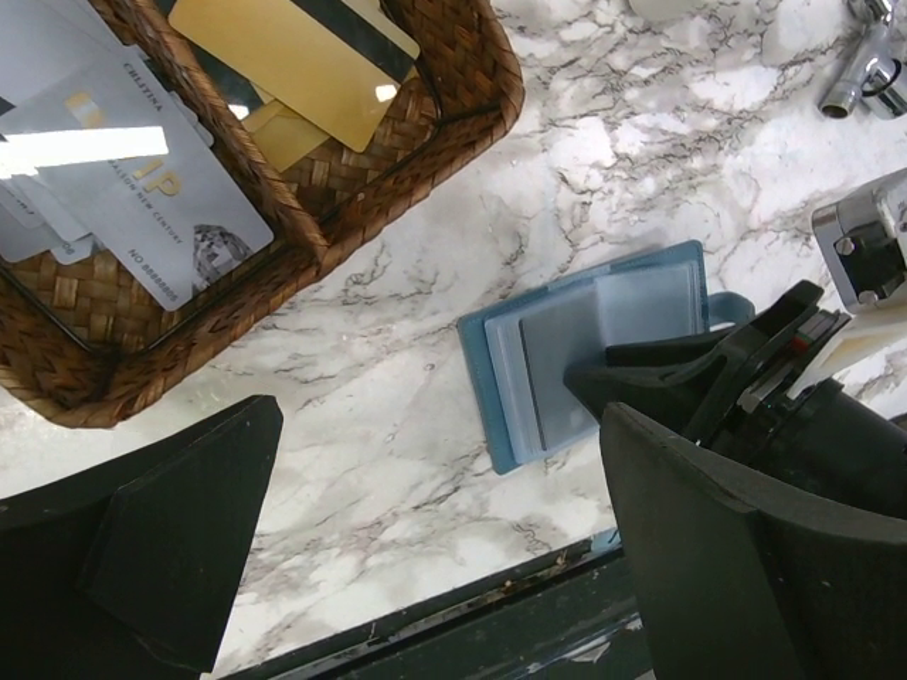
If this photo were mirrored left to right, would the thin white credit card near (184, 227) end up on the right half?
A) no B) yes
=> B)
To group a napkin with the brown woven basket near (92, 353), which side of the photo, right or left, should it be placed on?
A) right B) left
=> B)
